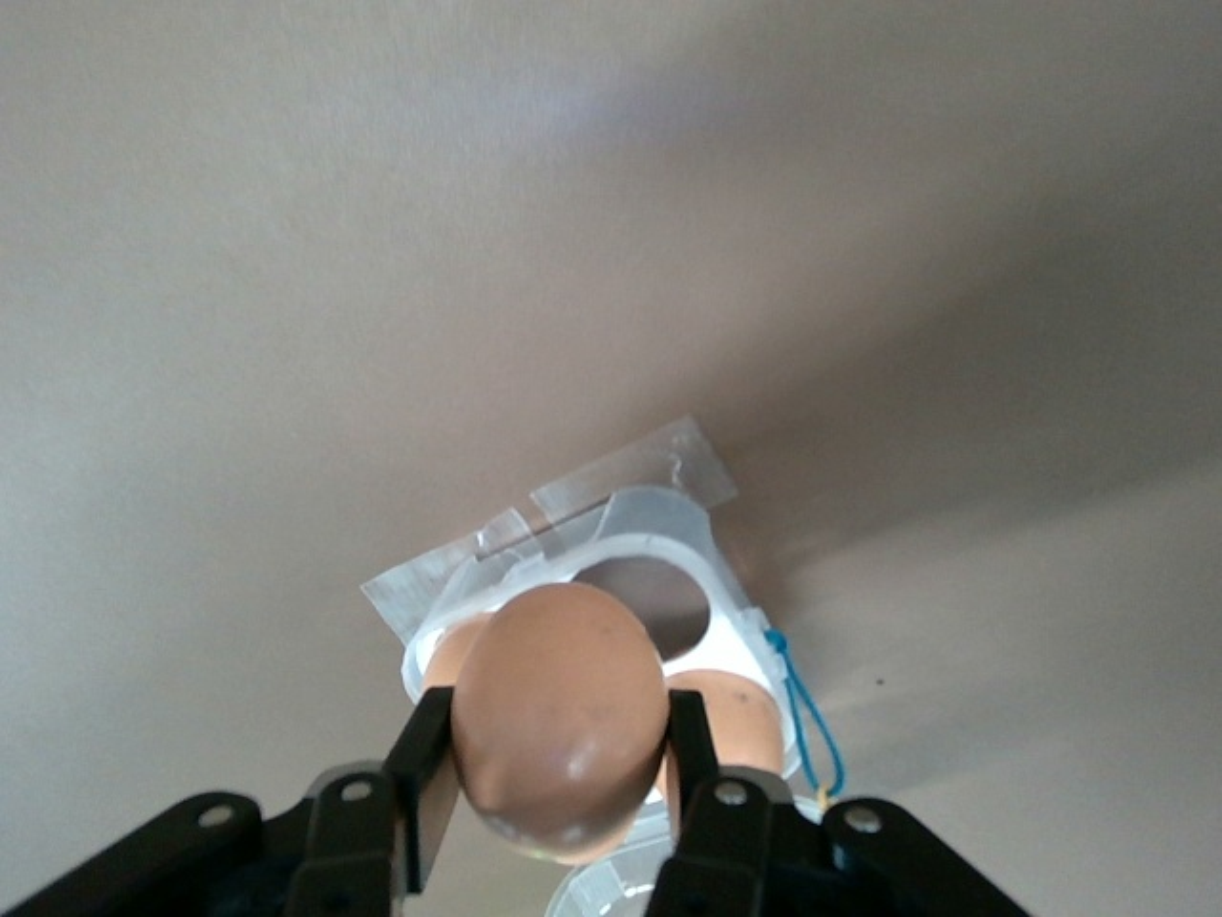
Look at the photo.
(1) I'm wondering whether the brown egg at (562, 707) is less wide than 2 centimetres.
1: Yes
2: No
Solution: 2
